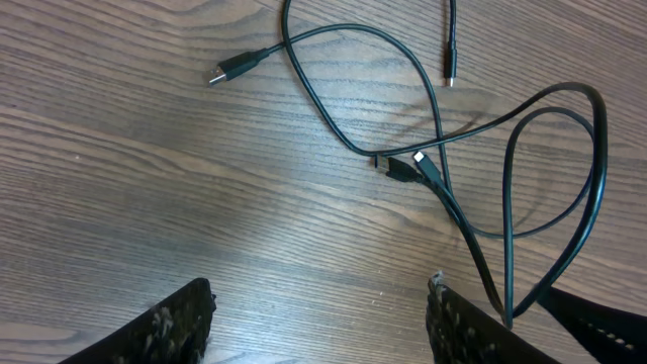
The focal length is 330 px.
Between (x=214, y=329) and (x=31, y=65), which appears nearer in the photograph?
(x=31, y=65)

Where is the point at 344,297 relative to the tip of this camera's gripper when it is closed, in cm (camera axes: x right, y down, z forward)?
(1.9, 7.2, 20.5)

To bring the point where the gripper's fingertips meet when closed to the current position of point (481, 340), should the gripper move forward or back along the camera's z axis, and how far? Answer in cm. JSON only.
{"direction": "back", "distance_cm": 3.0}

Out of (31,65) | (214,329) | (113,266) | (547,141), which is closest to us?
(31,65)

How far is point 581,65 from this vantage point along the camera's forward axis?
303mm

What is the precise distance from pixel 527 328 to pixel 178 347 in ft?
1.278

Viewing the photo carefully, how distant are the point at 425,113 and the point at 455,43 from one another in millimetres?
62

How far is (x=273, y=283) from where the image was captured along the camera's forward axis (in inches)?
11.20

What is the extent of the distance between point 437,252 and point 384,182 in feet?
0.290

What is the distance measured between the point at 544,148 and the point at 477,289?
0.500 feet

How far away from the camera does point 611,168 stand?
1.087 feet

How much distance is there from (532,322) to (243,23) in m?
0.404

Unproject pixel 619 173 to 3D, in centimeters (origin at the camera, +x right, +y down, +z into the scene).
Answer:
(30.3, -1.0, 33.4)

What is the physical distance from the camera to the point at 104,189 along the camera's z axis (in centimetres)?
24.5

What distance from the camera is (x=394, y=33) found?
0.871 ft

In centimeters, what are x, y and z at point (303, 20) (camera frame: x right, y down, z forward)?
(-1.6, -12.4, 25.0)

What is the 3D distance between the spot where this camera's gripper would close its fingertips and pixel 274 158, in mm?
182

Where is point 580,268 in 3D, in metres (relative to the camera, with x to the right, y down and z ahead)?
(0.274, 0.092, 0.348)

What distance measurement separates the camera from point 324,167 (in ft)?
0.899

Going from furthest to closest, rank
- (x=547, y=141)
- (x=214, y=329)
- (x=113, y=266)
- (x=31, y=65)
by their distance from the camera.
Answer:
(x=547, y=141) → (x=214, y=329) → (x=113, y=266) → (x=31, y=65)

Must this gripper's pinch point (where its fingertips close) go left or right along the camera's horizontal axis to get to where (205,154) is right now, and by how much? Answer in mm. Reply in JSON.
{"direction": "left", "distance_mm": 91}

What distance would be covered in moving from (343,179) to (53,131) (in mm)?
217

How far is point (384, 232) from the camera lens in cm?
29.6

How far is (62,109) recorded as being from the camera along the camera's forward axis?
230 millimetres

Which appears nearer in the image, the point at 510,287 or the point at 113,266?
the point at 113,266

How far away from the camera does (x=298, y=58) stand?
25.4 centimetres

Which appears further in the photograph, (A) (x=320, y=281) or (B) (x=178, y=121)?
(A) (x=320, y=281)
